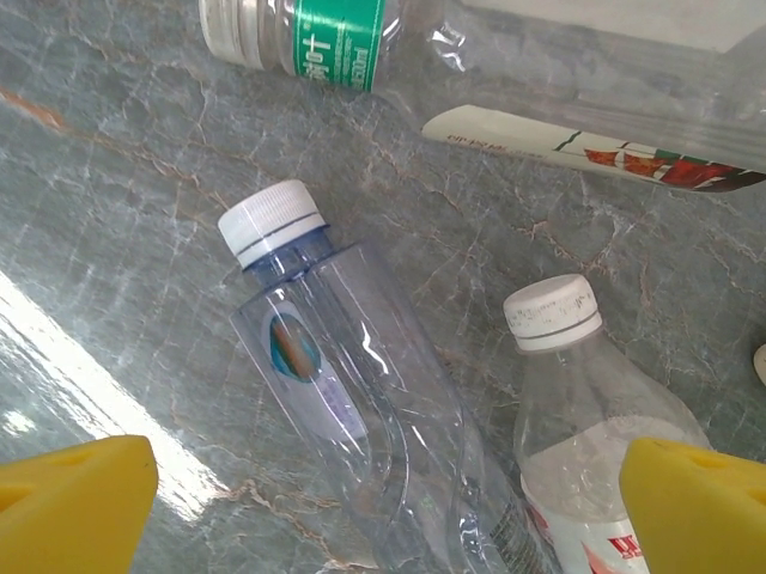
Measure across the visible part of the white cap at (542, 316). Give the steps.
Physical span ≈ 3.0 cm
Edges: (509, 327), (595, 299)
Apparent span = sqrt((595 - 509)^2 + (327 - 299)^2) = 90 px
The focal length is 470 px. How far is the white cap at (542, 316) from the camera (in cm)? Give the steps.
Depth = focal length * physical span / apparent span = 470 * 3.0 / 90 = 15.7 cm
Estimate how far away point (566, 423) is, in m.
0.158
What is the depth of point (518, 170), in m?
0.200
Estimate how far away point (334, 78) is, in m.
0.160
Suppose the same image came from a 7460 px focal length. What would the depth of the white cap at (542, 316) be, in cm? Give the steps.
Depth = focal length * physical span / apparent span = 7460 * 3.0 / 90 = 248.7 cm
